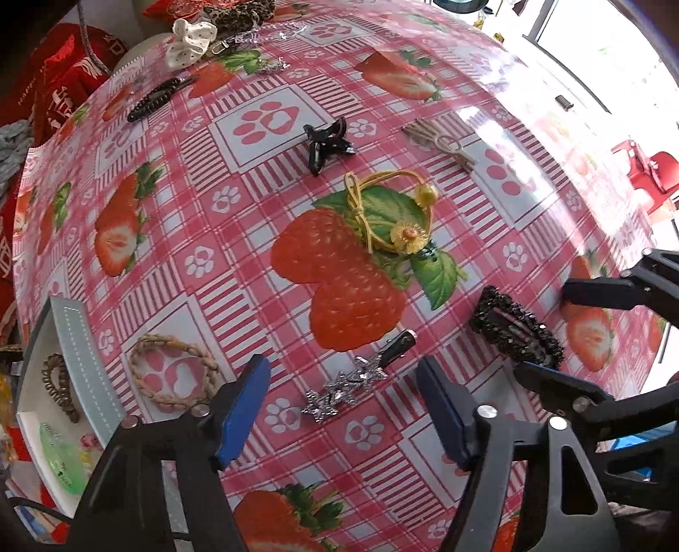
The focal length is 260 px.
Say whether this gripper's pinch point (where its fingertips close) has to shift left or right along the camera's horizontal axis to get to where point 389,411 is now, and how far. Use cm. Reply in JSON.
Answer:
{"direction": "right", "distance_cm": 2.4}

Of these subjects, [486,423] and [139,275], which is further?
[139,275]

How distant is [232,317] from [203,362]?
2.8 cm

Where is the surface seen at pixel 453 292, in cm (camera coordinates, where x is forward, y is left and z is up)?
(12.8, -5.8, -0.1)

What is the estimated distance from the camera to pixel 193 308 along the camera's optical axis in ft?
0.416

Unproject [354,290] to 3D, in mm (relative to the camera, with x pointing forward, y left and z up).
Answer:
(129, -6, 0)

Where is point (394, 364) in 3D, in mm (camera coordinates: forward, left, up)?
(122, -25, -36)

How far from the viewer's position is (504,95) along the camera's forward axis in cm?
16.1

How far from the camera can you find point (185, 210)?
138 mm

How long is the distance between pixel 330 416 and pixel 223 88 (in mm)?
263

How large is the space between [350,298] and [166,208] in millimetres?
134

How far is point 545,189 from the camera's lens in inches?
5.56

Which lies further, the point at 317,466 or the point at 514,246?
the point at 514,246

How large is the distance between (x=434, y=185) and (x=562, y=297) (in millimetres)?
113

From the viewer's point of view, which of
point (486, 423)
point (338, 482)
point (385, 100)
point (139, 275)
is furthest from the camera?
point (385, 100)

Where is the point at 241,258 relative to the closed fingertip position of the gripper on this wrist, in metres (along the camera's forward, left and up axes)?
(0.002, 0.054, 0.052)

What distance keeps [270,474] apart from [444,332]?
0.393ft

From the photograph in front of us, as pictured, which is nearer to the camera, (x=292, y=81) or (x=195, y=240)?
(x=195, y=240)

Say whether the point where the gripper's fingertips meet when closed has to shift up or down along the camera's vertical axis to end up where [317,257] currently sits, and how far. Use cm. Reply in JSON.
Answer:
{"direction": "up", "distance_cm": 5.1}

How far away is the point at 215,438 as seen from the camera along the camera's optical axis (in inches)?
2.49

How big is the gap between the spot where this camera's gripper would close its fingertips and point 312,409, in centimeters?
3.0

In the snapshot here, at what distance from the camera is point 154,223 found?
0.449ft

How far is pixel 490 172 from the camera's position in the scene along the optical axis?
14.2 centimetres

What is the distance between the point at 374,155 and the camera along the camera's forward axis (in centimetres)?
14.4

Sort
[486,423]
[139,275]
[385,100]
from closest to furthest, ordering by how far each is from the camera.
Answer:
[486,423]
[139,275]
[385,100]

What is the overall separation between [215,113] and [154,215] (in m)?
0.096

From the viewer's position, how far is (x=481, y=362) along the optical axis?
122 millimetres
